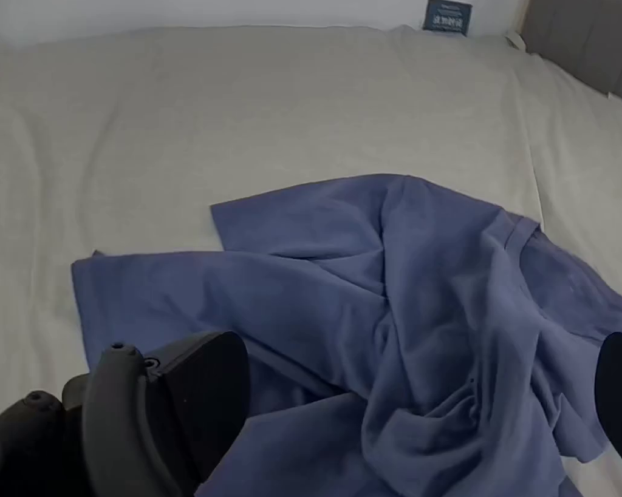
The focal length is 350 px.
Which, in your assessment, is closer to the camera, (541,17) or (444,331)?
(444,331)

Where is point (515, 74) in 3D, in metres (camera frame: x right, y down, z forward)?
(0.470, -0.406, 0.636)

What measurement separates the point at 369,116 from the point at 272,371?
0.372 m

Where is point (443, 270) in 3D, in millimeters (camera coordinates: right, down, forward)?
(103, 20, 260)

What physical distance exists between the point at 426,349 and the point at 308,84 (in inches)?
18.60

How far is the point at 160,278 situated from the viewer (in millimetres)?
274

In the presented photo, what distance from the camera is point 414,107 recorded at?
0.491 m

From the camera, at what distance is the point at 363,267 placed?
270 mm

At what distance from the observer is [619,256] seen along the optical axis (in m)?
0.284

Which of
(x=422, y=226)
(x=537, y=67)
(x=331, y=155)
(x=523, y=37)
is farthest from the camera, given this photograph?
(x=523, y=37)

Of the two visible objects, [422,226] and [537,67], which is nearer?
[422,226]

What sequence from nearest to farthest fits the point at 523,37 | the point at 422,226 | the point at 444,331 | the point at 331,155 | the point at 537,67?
1. the point at 444,331
2. the point at 422,226
3. the point at 331,155
4. the point at 537,67
5. the point at 523,37

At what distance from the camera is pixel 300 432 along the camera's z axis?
0.644ft

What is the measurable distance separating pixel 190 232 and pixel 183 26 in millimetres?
863

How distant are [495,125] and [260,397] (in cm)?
49.5

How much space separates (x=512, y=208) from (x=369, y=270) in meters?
0.202

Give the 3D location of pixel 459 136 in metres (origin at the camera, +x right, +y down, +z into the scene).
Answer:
(0.206, -0.155, 0.435)

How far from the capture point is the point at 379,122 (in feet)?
1.494

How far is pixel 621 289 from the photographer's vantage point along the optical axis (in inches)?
10.13

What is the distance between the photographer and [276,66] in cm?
58.7

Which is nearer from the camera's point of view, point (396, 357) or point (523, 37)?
point (396, 357)

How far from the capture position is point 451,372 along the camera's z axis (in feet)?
0.663

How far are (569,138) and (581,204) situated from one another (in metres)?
0.185
